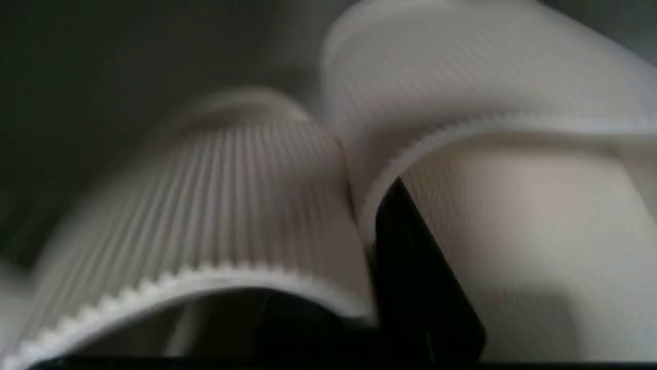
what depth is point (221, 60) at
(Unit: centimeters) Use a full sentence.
The distance between the lens and point (221, 60) is 21.5 cm.
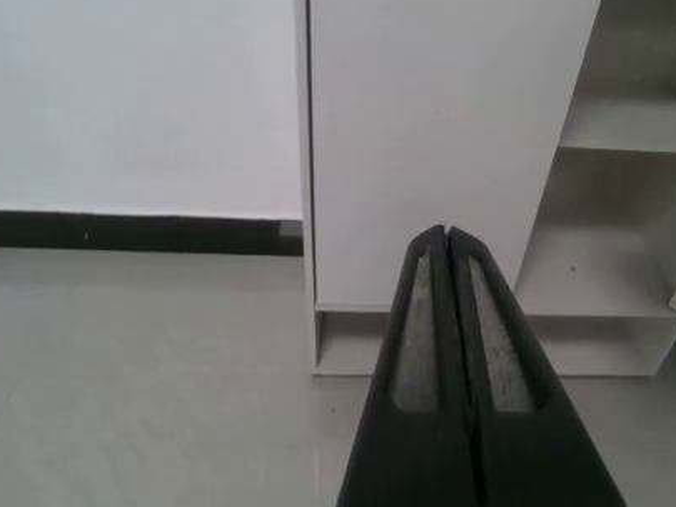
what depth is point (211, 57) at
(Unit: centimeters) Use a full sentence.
The distance between the lens and point (211, 57) is 79.6 cm.
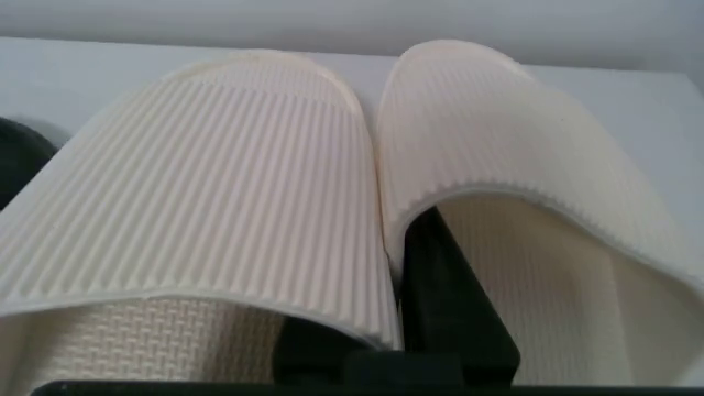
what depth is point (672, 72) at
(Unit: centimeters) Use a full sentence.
The distance between the lens and point (672, 72) is 24.7 cm.
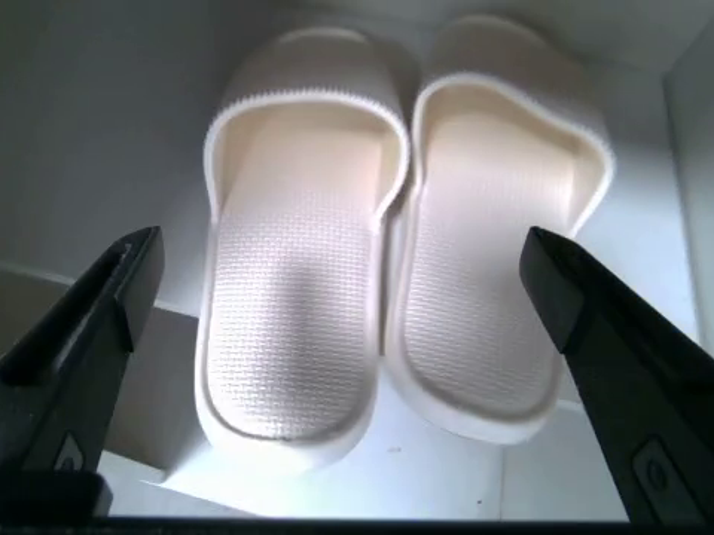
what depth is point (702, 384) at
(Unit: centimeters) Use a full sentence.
The distance between the lens and point (702, 384) is 8.1 cm.
